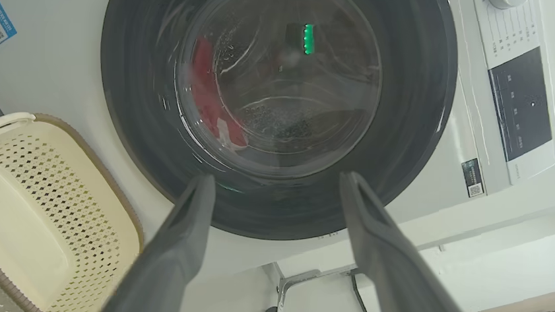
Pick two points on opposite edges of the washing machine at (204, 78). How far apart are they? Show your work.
Actual size: about 79.0 cm
Opposite edges: (0, 107), (542, 32)
Size in the image = sqrt((542 - 0)^2 + (107 - 32)^2) = 547 px
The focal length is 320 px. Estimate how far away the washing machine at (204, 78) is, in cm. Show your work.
Distance = focal length * actual size / size in the image = 320 * 79.0 / 547 = 46.2 cm
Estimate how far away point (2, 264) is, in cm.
44.2
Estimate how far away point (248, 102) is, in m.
0.51
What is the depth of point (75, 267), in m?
0.54
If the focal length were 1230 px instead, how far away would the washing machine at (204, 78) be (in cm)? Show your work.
Distance = focal length * actual size / size in the image = 1230 * 79.0 / 547 = 177.6 cm
